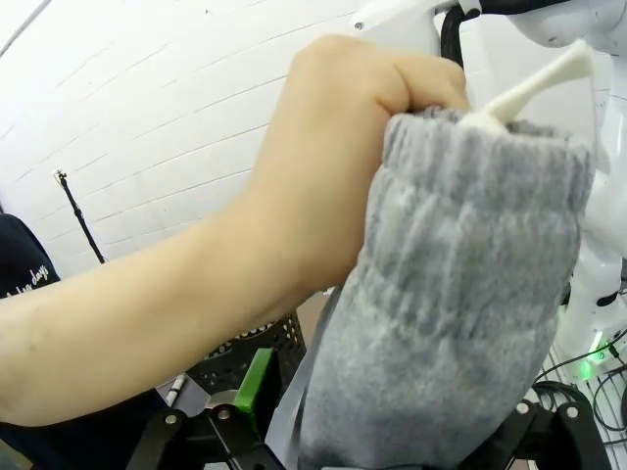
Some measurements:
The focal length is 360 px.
Where along the depth axis is the spot at (197, 104), counting from the camera in m?
1.72 m
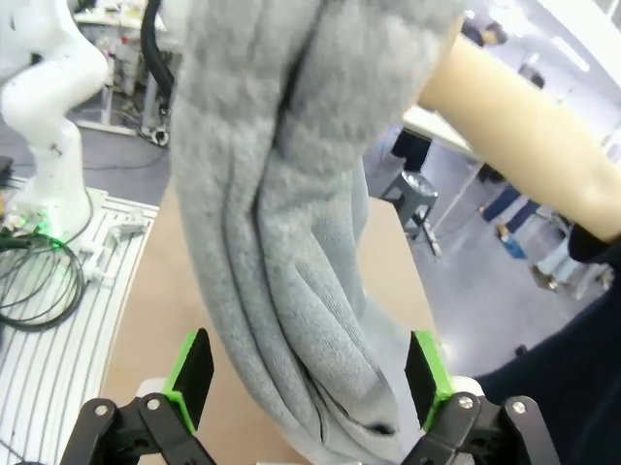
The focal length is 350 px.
Where along the depth axis is the spot at (92, 125), counting from the camera in m?
2.35 m
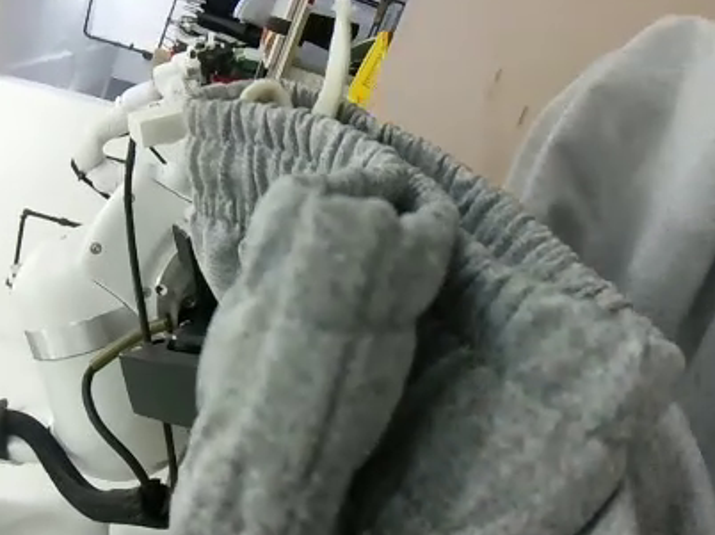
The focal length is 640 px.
Where along the depth axis is the spot at (498, 66), counting from the camera in m?
0.40 m
